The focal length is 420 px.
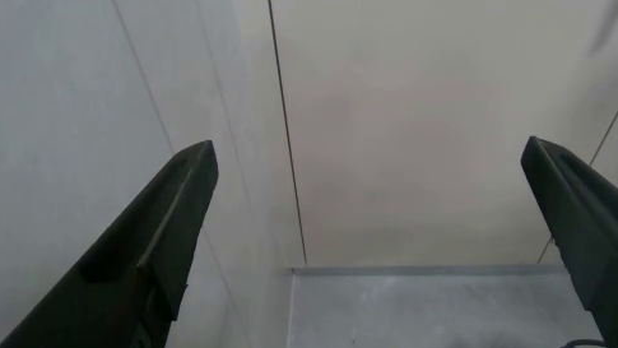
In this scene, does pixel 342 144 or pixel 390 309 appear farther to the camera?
pixel 390 309

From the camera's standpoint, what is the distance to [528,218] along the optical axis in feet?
2.022

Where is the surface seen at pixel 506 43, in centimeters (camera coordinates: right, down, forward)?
(20.9, -13.8, 42.2)

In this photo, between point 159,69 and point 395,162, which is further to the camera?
point 395,162

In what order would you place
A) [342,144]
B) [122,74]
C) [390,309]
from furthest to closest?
[390,309] → [342,144] → [122,74]

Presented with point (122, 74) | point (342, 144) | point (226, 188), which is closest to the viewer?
point (122, 74)

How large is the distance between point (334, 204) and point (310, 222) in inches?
2.27

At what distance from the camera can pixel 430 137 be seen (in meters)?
0.516

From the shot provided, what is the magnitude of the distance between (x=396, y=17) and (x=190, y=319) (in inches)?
13.05

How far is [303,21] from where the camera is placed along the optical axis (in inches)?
16.60

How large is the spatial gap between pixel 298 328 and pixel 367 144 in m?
0.378

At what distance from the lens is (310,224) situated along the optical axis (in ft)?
2.119

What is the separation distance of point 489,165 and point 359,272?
1.145ft

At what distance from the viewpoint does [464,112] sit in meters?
0.486

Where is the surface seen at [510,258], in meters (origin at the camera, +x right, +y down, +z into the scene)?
(0.351, 0.147, 0.694)

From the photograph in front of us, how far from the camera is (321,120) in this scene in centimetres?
50.5

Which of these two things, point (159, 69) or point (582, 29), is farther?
point (582, 29)

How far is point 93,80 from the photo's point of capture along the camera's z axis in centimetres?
18.3

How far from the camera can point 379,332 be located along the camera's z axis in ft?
2.355

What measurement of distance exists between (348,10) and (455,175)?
270 millimetres

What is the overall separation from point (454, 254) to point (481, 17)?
42.2 centimetres

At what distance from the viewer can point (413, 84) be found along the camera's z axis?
0.464m

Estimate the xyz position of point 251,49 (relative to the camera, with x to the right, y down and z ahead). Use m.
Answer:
(-0.060, -0.134, 0.449)
